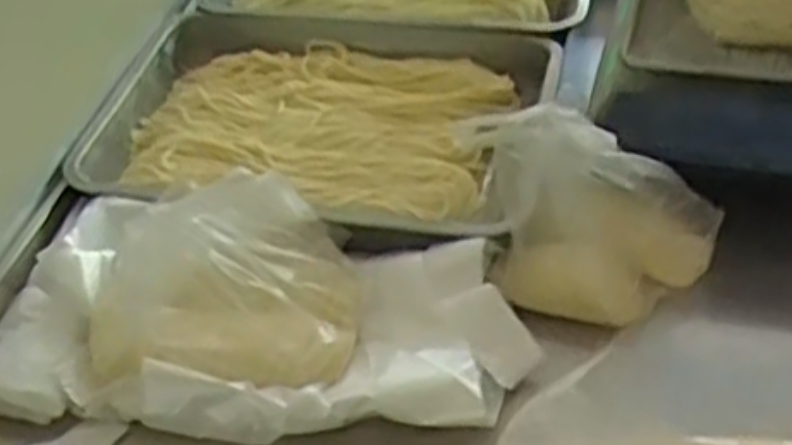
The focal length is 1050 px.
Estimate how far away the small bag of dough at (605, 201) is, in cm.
77.6
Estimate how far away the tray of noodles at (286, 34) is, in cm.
90.3
